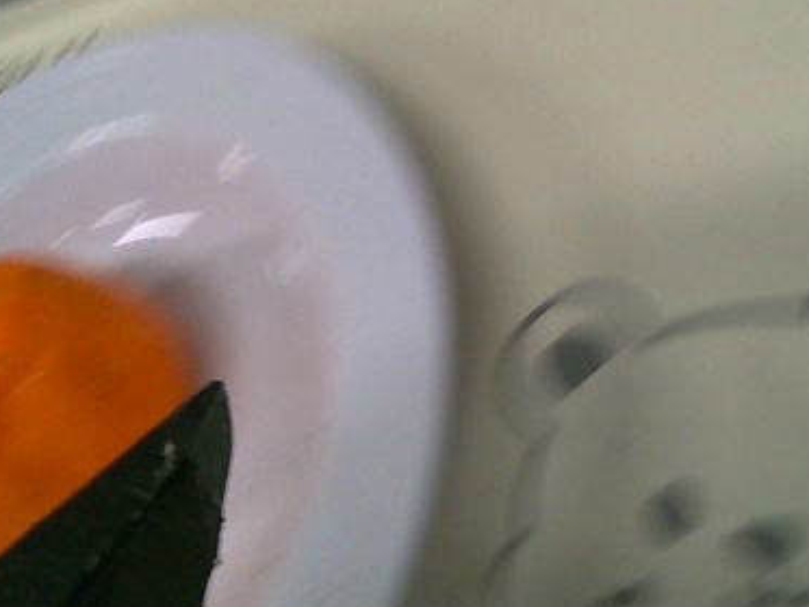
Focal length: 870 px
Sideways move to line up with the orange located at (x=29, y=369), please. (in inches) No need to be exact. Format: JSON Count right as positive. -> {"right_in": -4}
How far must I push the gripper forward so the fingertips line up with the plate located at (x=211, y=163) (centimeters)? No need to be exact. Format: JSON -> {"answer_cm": 12}
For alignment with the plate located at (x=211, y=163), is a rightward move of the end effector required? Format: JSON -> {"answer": false}
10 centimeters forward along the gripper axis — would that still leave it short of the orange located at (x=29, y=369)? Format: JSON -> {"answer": false}
